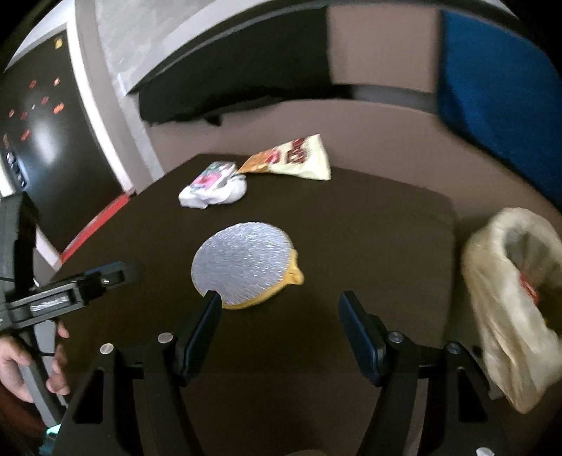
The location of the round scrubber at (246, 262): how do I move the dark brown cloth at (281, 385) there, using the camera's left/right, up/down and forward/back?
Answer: 3.3 centimetres left, 8.5 centimetres up, 7.4 centimetres forward
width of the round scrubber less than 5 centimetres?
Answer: no
